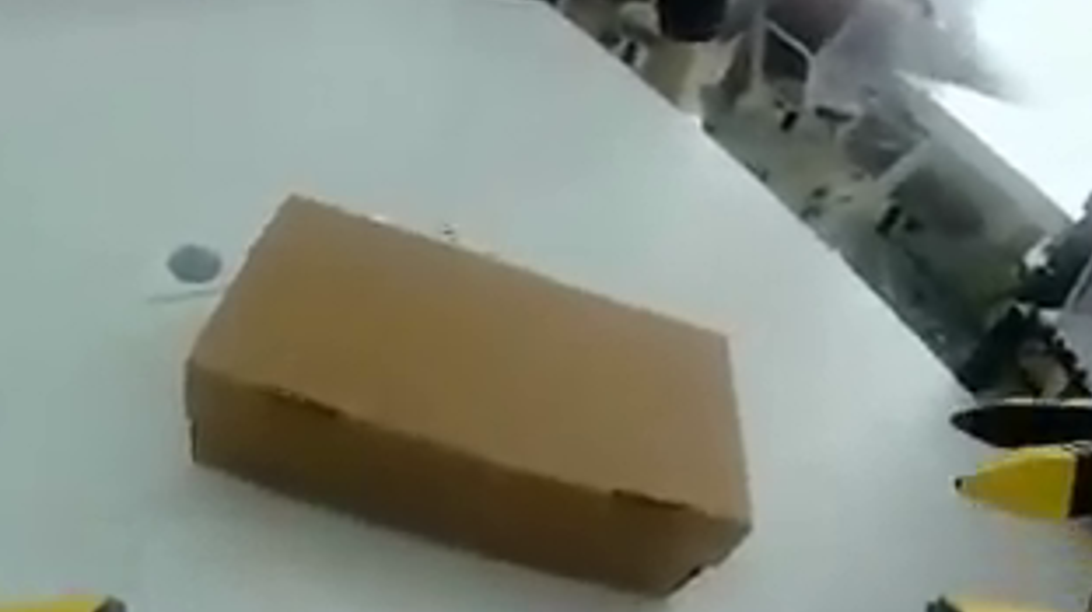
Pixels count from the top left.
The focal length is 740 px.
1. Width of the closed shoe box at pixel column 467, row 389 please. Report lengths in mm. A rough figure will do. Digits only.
169
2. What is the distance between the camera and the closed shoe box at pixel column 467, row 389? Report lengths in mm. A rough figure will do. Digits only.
376
